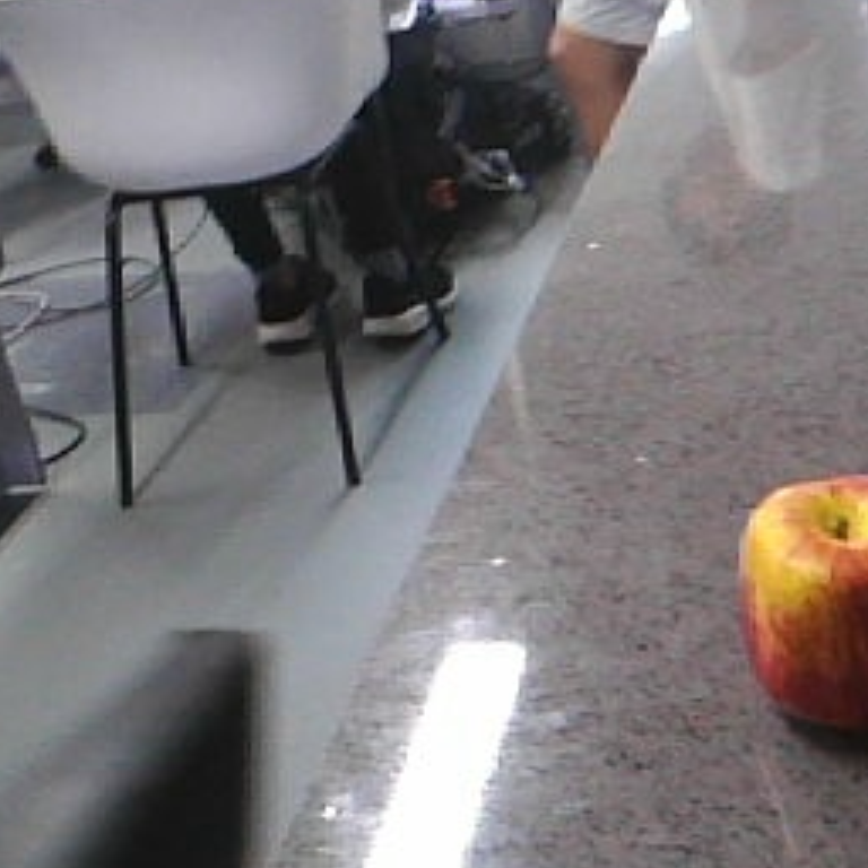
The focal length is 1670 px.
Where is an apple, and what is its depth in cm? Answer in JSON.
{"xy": [859, 574], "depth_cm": 47.3}
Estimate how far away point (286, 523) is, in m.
2.471
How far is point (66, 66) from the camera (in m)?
2.370
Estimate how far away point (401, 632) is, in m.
0.591
